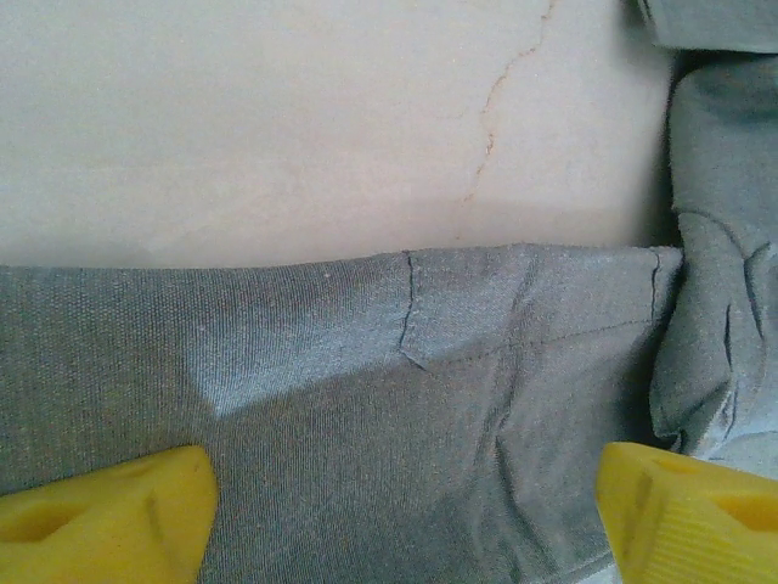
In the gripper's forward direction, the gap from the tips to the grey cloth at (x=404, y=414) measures 0.015 meters.
